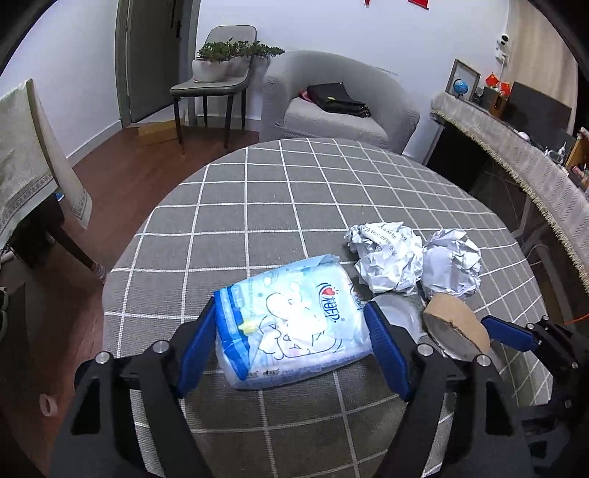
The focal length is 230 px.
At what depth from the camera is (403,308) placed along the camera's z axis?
129mm

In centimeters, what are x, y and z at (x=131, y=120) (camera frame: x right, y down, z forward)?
(-158.7, -122.0, 156.5)

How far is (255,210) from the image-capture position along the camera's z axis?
18.0 cm

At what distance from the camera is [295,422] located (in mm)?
86

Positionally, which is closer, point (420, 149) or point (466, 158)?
point (466, 158)

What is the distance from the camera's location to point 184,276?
0.429ft

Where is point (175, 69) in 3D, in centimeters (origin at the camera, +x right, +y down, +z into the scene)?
(-135.9, -202.8, 177.0)

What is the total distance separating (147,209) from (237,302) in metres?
1.009

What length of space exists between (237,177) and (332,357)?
17.8 centimetres

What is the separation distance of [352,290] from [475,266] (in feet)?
0.315

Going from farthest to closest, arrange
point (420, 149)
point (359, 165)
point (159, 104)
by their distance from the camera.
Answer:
point (159, 104)
point (420, 149)
point (359, 165)

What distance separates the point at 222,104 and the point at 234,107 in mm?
105

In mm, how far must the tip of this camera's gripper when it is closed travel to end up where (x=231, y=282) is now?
39

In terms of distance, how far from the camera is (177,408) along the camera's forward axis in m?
0.044

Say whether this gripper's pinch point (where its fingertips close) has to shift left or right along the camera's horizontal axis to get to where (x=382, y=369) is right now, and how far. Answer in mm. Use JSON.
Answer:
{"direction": "right", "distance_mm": 38}

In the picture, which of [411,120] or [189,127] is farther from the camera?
[189,127]

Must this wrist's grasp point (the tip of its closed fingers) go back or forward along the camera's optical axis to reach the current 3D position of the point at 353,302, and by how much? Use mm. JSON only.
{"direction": "back", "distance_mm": 24}

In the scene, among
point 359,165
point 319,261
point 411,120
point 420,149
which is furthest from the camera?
point 420,149

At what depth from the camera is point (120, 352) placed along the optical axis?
3.51 inches

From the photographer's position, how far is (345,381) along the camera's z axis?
0.104 m

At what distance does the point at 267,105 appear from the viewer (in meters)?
0.828

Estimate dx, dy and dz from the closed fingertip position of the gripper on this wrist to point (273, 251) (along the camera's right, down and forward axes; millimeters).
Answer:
(-13, -29, 26)

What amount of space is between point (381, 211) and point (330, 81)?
1.310 m

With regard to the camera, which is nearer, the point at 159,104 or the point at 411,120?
the point at 411,120

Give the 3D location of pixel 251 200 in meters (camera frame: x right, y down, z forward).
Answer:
(-0.034, -0.036, 0.187)

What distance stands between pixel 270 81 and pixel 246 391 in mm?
960

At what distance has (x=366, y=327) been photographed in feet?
0.330
